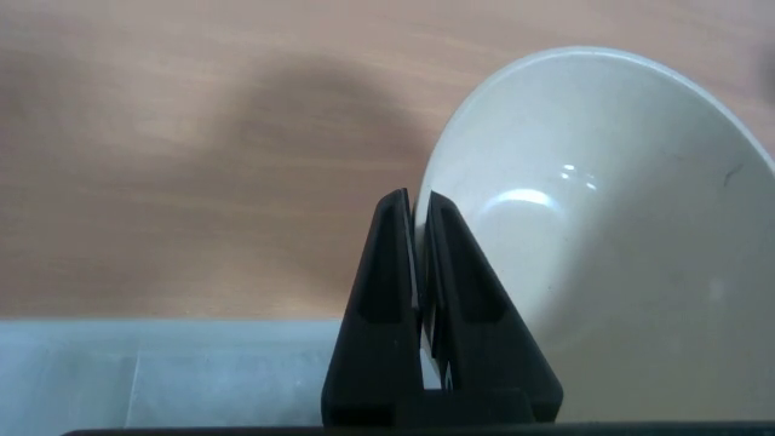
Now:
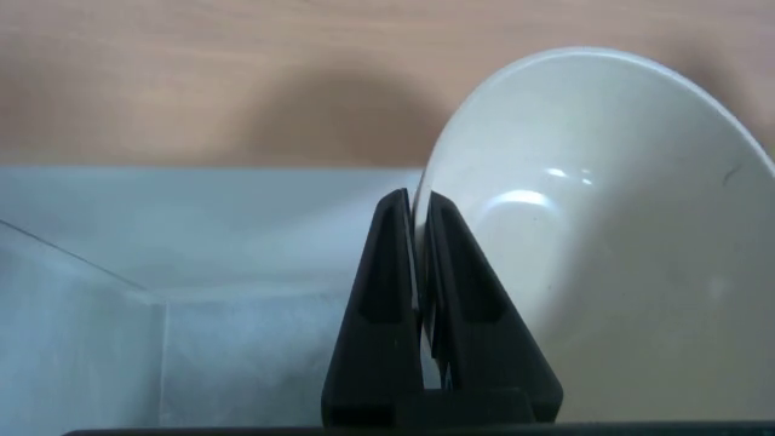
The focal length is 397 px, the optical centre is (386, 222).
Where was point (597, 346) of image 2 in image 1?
out of view
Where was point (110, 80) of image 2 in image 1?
[44, 268]
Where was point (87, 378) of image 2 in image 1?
out of view
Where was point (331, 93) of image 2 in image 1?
[283, 272]
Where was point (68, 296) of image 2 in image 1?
[25, 367]
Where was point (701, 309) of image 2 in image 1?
out of view
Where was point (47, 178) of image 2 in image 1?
out of view
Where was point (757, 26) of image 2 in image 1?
hidden
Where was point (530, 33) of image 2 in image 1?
hidden
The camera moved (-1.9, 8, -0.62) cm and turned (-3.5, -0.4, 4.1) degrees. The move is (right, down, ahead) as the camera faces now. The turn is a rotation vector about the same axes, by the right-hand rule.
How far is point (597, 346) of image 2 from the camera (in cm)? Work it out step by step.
Same point in image 1: out of view, so can't triangulate
Depth by eye ≈ 15.8 cm
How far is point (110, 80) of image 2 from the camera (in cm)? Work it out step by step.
Same point in image 1: (44, 268)
Lens distortion: small
Corrected for the turn = (44, 268) rotated by (3.5, 0.4, -4.1) degrees = (54, 267)
Shift in y = 267 − 80 = 187 px
Pixels from centre = 267 − 222 = 45 px
Depth = (focal length × move down − pixels from centre × move ahead) ÷ shift = (397 × 8 − 45 × (-0.62)) ÷ 187 = (3176 − (-27.9)) ÷ 187 = 3203.9 ÷ 187 = 17.1 cm
